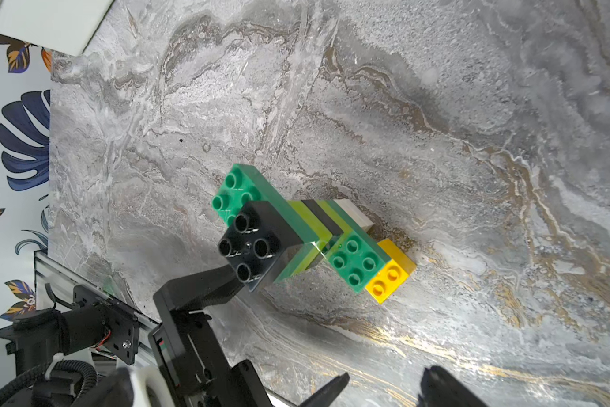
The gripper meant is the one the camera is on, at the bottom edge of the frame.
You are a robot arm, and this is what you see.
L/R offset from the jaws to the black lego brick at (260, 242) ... 1.1 cm to the left.
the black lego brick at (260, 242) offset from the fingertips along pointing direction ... 6.0 cm.
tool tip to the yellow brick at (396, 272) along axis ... 11.0 cm.
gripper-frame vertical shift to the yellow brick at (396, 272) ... 4.0 cm down.
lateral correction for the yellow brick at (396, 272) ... Right.
